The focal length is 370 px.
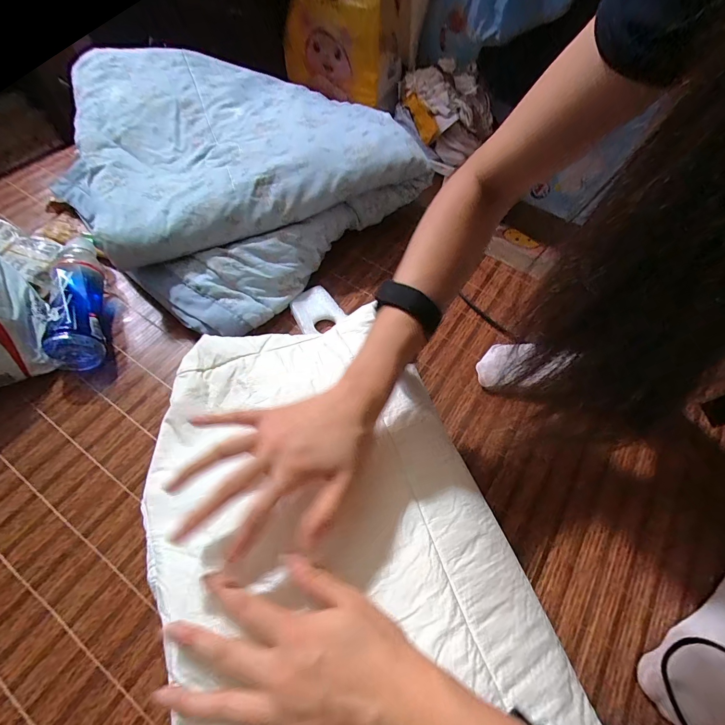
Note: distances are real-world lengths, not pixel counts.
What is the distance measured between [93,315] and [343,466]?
17.70 inches

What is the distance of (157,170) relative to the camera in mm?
558

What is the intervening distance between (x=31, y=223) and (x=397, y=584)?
845mm

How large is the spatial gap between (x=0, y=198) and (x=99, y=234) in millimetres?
397

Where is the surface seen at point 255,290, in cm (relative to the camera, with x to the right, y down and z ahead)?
(-15.7, -10.5, 54.3)

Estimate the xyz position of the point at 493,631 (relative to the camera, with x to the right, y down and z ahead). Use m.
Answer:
(0.109, 0.224, 0.310)

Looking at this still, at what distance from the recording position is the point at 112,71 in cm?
64.1

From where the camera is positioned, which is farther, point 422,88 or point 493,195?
point 422,88

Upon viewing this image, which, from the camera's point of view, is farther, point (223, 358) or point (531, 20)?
point (531, 20)

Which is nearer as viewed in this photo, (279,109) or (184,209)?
(184,209)

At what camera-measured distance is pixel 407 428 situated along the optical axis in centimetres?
39.6

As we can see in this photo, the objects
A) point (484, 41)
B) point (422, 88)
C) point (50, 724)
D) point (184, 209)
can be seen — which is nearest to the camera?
point (50, 724)

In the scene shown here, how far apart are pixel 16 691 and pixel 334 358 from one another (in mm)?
443

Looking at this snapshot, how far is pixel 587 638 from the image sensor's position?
0.401 m

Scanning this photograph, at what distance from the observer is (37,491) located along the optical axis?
443 mm

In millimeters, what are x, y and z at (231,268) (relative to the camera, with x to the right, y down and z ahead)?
(-189, -135, 538)

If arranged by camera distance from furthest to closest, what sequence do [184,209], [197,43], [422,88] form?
[422,88] > [197,43] > [184,209]

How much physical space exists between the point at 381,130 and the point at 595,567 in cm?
67.5

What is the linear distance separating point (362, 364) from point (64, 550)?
40.0 centimetres

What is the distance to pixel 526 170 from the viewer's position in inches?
12.45

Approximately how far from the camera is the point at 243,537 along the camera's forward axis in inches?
11.03

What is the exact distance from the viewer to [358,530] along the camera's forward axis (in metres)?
0.347

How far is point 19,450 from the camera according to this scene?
47.3 cm
